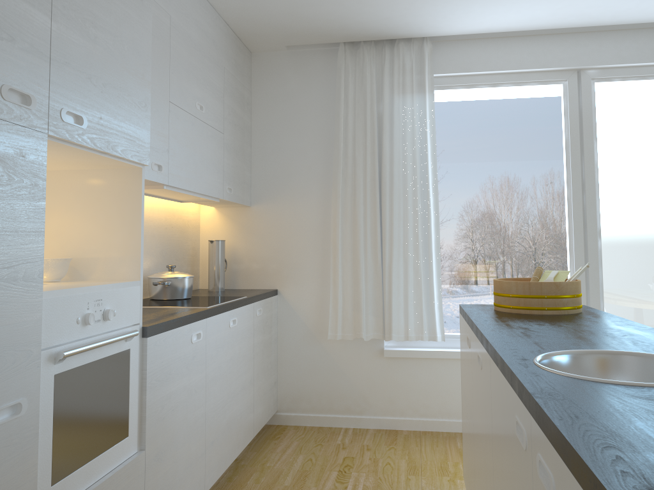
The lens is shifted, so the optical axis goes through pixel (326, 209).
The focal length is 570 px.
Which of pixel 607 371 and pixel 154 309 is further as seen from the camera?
pixel 154 309

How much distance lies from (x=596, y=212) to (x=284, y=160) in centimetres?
219

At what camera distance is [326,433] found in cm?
379

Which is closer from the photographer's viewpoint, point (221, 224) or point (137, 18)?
point (137, 18)

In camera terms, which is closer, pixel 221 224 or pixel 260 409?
pixel 260 409

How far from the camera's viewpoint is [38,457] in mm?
1479

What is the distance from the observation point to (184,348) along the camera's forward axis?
2427 millimetres

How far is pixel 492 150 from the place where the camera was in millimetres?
3989

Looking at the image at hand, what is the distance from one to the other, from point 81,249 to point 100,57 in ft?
2.44

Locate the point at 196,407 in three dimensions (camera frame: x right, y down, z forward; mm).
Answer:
(-587, 890, 2539)

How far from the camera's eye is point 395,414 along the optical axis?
387 centimetres

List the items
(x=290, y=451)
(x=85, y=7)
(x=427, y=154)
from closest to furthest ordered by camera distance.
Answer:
1. (x=85, y=7)
2. (x=290, y=451)
3. (x=427, y=154)

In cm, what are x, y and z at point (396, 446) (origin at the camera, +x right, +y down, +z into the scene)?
(44, 148, 352)

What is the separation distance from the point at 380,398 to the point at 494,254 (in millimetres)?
1268

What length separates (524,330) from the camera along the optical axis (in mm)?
1921

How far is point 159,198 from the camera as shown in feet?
10.7

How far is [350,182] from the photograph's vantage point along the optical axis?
157 inches

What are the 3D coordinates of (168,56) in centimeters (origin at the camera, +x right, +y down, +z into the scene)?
(-78, -75, 278)

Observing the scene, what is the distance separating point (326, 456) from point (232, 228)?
5.56 ft

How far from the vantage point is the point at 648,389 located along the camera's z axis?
1.11m

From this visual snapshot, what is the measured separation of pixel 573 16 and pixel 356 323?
2.44m

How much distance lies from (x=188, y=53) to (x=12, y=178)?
1.80 metres

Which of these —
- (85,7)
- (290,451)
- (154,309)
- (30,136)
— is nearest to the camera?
(30,136)
